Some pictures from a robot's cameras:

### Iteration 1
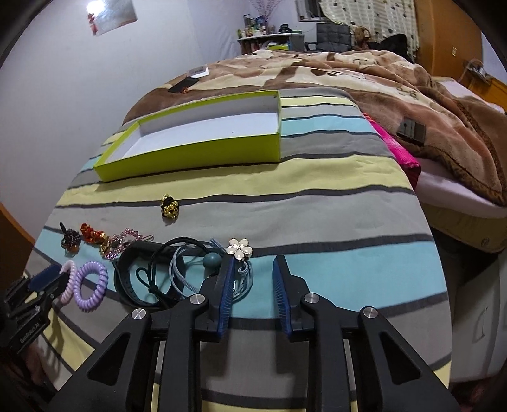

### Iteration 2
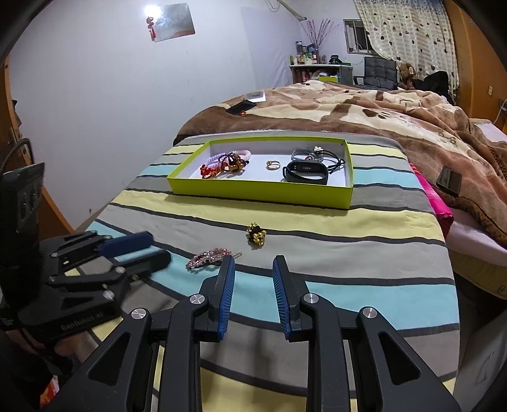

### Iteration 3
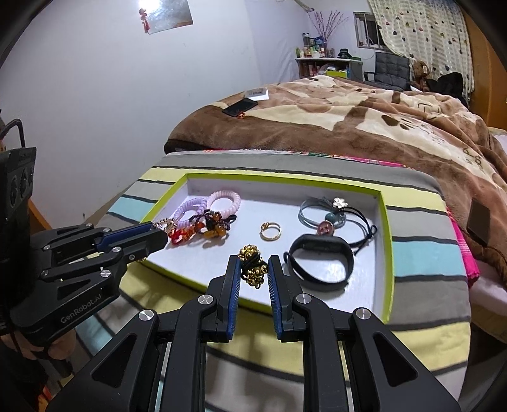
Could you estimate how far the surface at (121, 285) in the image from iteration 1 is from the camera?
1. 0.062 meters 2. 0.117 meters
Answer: 2. 0.117 meters
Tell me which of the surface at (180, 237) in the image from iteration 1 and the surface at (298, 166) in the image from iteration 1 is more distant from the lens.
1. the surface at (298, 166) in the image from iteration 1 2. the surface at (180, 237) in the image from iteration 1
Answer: 1. the surface at (298, 166) in the image from iteration 1
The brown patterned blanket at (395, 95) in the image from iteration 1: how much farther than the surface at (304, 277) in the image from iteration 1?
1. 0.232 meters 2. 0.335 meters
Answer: 2. 0.335 meters
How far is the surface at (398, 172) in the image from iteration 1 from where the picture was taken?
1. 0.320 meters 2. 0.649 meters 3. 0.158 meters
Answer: 3. 0.158 meters
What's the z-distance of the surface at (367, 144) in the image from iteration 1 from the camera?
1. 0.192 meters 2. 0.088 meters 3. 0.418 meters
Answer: 1. 0.192 meters
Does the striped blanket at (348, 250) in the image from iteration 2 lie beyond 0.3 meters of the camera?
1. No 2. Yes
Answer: 1. No
